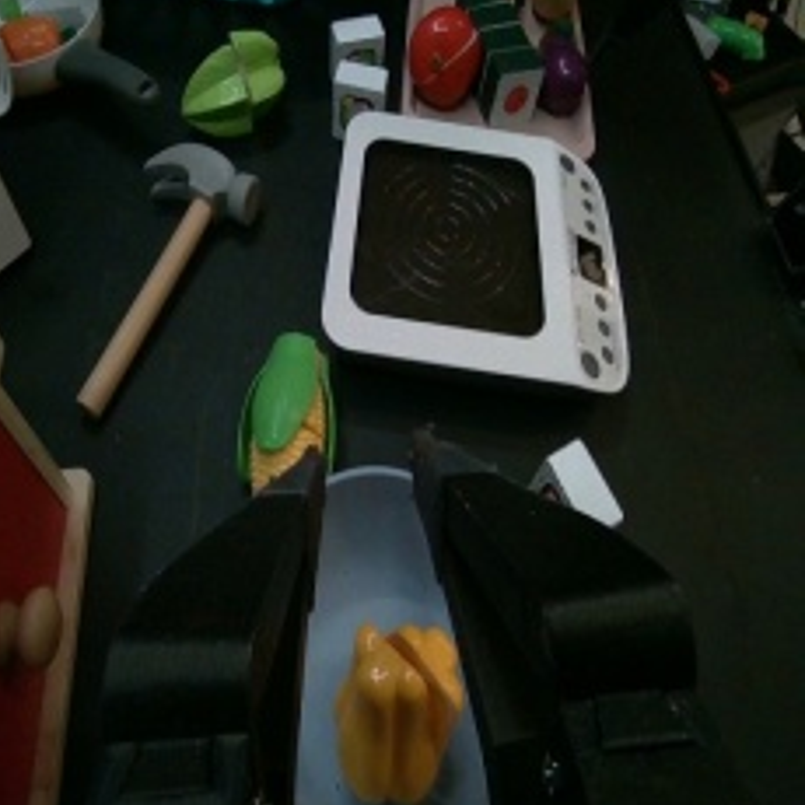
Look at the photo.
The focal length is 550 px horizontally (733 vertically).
Is the glossy red toy apple at <446, 54> narrow enough to fit between the fingers when they open to 7 centimetres? (Y/N)

Y

compared to the glossy red toy apple at <446, 54>, is the yellow-orange toy vegetable at <400, 705> closer to or farther from the camera?

closer

With respect to the yellow-orange toy vegetable at <400, 705>, does the glossy red toy apple at <446, 54> appear down or up in the frame?

up

